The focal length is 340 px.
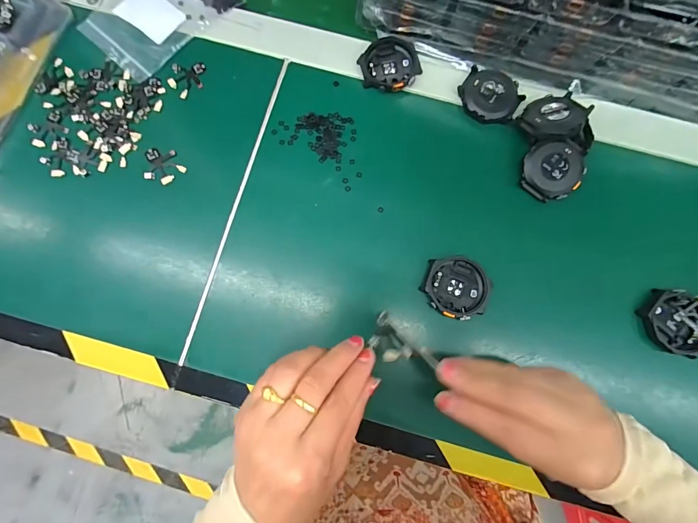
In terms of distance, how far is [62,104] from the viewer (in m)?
0.309

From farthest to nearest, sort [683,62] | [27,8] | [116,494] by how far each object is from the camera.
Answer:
[116,494] → [27,8] → [683,62]

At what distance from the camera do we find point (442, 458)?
0.853 ft

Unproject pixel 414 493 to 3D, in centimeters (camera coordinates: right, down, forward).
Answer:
(6.4, 22.7, 33.7)

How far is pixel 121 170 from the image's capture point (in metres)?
0.300

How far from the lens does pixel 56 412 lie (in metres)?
1.087

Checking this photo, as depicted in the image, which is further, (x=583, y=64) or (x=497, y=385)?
(x=583, y=64)

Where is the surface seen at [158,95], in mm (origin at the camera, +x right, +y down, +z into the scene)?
(-172, -150, 312)

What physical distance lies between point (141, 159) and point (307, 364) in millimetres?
235

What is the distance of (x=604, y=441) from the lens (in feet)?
0.621

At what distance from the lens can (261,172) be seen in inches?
11.79

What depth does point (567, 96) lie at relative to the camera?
0.304m

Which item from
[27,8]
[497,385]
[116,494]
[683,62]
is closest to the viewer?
[497,385]

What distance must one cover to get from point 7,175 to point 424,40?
0.388 m

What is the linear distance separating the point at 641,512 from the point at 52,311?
0.439 m

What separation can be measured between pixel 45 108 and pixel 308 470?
14.73 inches

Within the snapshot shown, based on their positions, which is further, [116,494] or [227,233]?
[116,494]

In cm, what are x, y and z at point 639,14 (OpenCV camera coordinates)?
(21.8, -18.5, 25.8)

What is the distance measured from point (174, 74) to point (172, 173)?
0.097 metres

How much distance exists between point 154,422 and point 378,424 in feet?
3.249

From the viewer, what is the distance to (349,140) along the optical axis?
1.008 ft

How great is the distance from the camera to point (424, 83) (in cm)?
31.7
